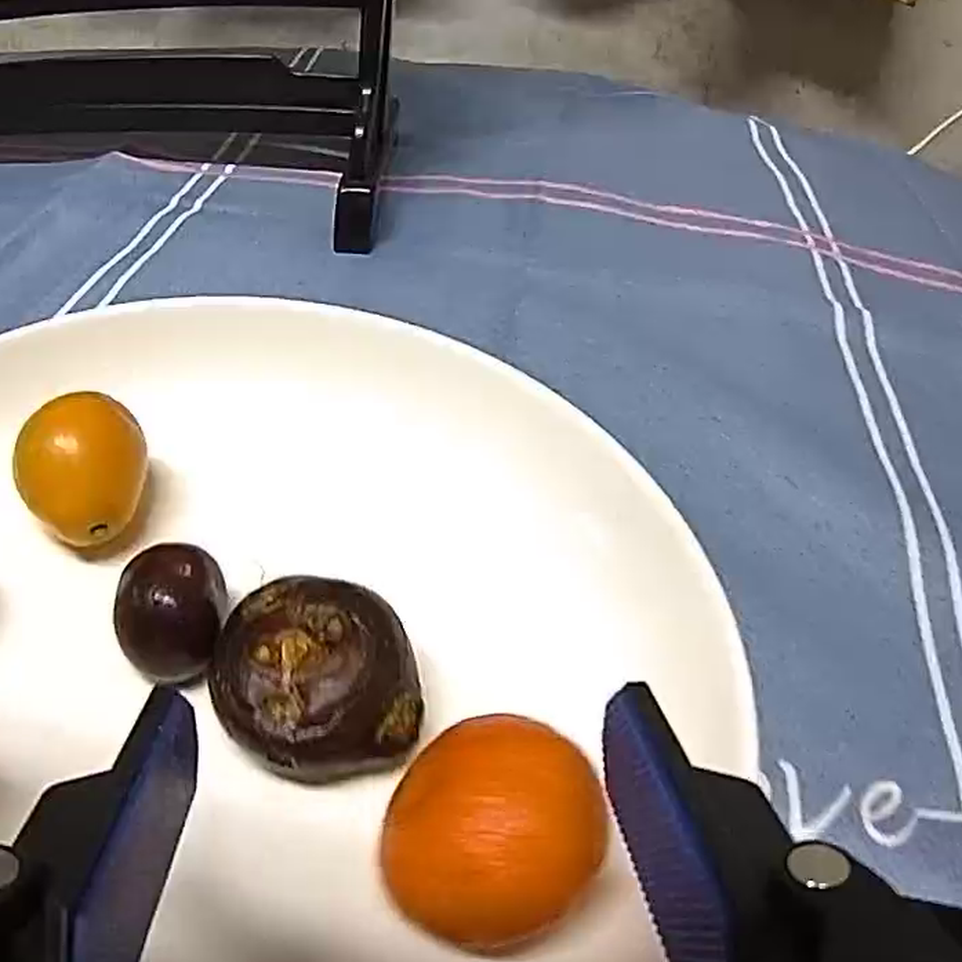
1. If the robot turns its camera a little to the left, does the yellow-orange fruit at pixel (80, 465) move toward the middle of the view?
yes
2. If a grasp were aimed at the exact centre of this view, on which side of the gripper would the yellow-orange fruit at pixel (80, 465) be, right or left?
left
